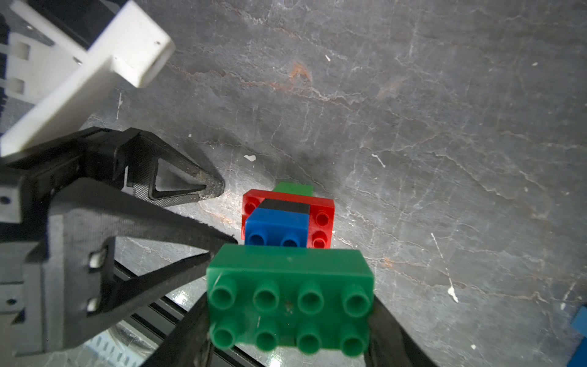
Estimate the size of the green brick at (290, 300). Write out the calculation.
Actual size ≈ 6.0 cm
Edge pixels: (208, 296), (372, 304)
Size in pixels = √((372 − 208)² + (304 − 296)²) = 164 px
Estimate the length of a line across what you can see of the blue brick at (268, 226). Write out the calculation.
Actual size ≈ 3.2 cm
Edge pixels: (245, 225), (308, 229)
Size in pixels = √((308 − 245)² + (229 − 225)²) = 63 px
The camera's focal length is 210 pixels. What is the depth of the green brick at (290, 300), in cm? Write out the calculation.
Distance = focal length × actual size ÷ size in pixels = 210 × 6.0 ÷ 164 = 7.7 cm
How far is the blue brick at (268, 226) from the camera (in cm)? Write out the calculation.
Distance = focal length × actual size ÷ size in pixels = 210 × 3.2 ÷ 63 = 10.7 cm
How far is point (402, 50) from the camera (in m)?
0.163
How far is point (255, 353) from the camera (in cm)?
23.5
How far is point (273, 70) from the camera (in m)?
0.180
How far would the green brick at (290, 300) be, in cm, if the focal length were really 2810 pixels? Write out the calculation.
Distance = focal length × actual size ÷ size in pixels = 2810 × 6.0 ÷ 164 = 102.8 cm
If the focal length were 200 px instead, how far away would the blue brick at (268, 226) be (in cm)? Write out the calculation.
Distance = focal length × actual size ÷ size in pixels = 200 × 3.2 ÷ 63 = 10.2 cm
